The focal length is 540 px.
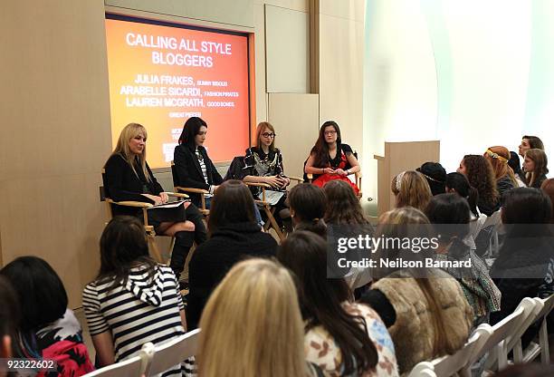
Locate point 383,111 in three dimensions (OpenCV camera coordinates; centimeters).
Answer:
(155, -113, 782)

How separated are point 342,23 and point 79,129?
404cm

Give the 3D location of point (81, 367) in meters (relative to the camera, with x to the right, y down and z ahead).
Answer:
(-0.65, 0.60, 1.80)

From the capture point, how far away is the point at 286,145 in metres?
6.42

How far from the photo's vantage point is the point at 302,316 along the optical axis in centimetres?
154

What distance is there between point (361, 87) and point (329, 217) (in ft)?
15.1

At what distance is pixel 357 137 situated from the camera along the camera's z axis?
7.42m

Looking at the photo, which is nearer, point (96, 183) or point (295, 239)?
point (295, 239)

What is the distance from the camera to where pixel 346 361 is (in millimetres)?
1443

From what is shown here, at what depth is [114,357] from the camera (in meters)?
2.20

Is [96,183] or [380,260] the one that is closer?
[380,260]

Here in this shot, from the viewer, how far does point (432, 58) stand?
7.58 metres

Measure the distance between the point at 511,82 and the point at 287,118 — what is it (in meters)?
3.39

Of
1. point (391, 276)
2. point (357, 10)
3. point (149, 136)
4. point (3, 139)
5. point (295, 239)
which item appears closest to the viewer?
point (295, 239)

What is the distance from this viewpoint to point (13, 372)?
1.48 metres

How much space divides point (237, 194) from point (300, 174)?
405 cm

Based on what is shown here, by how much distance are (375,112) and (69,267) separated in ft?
16.6

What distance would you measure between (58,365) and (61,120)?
272 centimetres

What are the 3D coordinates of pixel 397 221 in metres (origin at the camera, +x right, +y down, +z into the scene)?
(0.47, 0.13, 2.07)

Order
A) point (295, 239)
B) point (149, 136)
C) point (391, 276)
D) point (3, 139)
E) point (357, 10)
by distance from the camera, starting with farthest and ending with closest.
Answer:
point (357, 10) → point (149, 136) → point (3, 139) → point (391, 276) → point (295, 239)

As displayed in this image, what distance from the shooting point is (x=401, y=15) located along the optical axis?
7.57 m

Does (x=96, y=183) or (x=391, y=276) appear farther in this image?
(x=96, y=183)

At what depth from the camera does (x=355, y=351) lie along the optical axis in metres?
1.46
